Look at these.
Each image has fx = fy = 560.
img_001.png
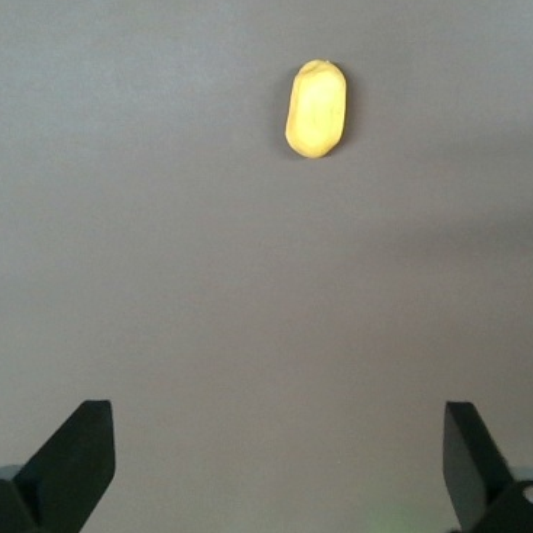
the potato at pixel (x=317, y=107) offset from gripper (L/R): right by 1.2 centimetres
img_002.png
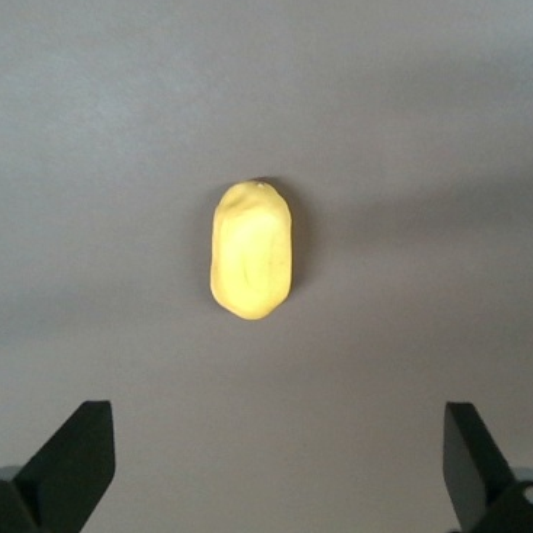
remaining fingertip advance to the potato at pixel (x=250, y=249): 18.8 centimetres
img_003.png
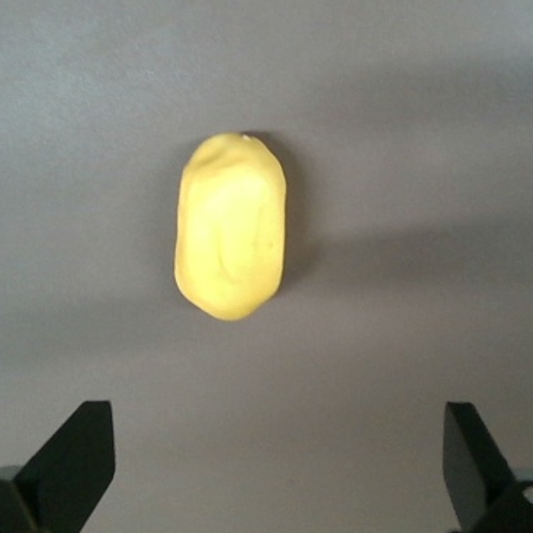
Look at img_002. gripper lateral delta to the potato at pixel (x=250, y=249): left by 3.0 centimetres
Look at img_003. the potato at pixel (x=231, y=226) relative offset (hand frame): left by 2.7 centimetres, up by 5.4 centimetres, forward by 9.2 centimetres
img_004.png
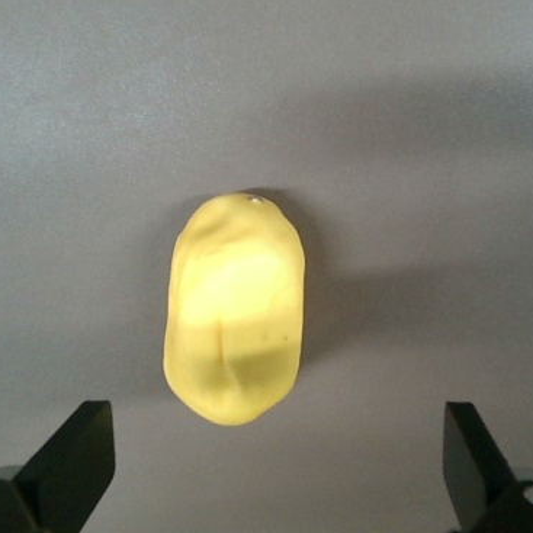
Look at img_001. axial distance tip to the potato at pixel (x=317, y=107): 37.5 centimetres
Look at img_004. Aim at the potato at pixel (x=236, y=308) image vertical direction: up
